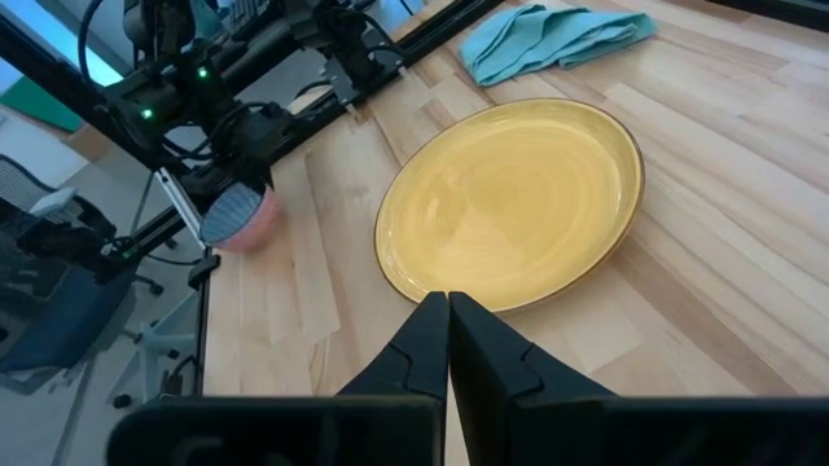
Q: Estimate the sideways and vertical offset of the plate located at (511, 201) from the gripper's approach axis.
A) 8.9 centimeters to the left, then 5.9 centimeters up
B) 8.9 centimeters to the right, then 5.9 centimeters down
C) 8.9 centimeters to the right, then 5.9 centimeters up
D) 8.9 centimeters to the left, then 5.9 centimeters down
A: B) 8.9 centimeters to the right, then 5.9 centimeters down
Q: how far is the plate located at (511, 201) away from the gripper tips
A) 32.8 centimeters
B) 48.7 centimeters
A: A) 32.8 centimeters
